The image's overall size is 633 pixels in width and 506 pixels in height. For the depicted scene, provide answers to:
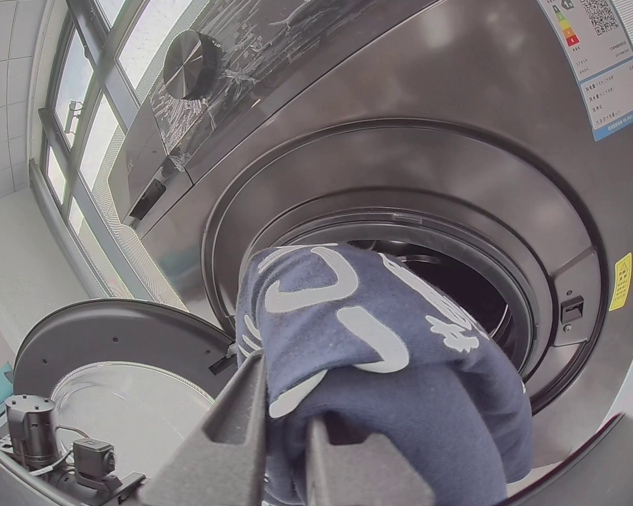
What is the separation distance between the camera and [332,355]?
2.49 inches

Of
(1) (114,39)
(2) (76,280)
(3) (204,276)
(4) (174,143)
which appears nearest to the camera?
(4) (174,143)

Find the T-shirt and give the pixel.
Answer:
(392, 369)

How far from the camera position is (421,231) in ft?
0.566

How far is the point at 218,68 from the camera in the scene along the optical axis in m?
0.142

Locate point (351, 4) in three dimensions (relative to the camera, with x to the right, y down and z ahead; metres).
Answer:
(0.026, -0.142, 0.099)

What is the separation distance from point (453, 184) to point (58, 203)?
13.808 feet

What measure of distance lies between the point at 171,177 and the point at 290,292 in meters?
0.227

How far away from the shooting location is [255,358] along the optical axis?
81 mm

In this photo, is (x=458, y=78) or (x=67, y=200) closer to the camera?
(x=458, y=78)

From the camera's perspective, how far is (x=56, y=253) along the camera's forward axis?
2.307 meters

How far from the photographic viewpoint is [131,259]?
6.611ft

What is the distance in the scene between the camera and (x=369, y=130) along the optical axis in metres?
0.148

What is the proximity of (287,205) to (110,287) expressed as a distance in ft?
12.229

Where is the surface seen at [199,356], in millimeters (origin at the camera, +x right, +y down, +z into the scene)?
(-155, 146, 300)

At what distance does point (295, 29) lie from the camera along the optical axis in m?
0.114

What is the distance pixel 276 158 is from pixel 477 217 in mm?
156
